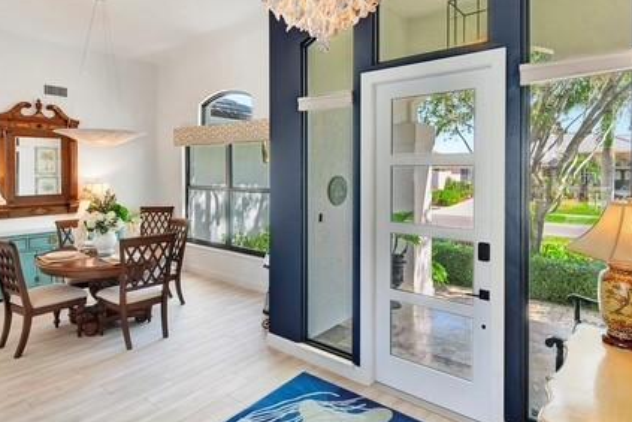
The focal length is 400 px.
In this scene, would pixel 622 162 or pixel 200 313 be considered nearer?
pixel 622 162

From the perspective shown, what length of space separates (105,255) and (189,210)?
232 cm

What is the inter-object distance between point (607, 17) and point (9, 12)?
569 centimetres

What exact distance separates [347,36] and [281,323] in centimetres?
250

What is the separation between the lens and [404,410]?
282cm

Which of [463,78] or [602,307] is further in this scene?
[463,78]

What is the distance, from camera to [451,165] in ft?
8.45

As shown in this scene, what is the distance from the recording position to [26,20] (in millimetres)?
4667

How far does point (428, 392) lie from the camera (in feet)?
9.29

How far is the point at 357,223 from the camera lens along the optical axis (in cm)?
306

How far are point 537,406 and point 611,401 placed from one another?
1137 millimetres

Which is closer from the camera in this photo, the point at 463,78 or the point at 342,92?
the point at 463,78

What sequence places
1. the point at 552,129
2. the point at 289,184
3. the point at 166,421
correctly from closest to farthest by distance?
the point at 552,129 < the point at 166,421 < the point at 289,184

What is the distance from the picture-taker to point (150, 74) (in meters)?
6.61

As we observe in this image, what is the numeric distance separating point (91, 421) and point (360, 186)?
233 centimetres

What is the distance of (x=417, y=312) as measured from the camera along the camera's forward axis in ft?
9.39

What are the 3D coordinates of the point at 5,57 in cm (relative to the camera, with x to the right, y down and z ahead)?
(-397, -198, 513)

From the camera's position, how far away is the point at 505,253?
234 centimetres

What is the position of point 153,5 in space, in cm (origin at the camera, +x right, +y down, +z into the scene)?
(-179, -227, 429)

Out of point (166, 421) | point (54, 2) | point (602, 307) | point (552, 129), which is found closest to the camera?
point (602, 307)

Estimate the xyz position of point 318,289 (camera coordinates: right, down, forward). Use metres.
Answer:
(0.03, 0.65, 3.53)

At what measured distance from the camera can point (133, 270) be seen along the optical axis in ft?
12.5

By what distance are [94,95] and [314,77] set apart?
431cm
